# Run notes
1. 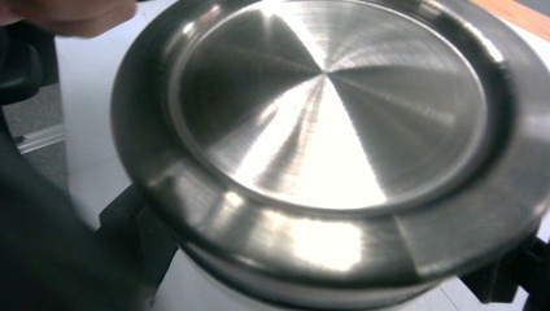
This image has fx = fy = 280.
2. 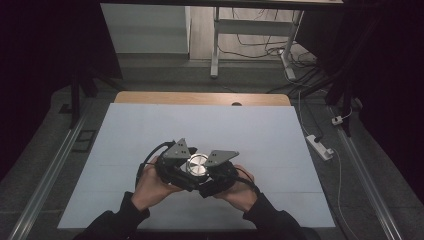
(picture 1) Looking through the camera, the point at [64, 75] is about 0.291m away.
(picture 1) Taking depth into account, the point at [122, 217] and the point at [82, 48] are 0.336m apart.
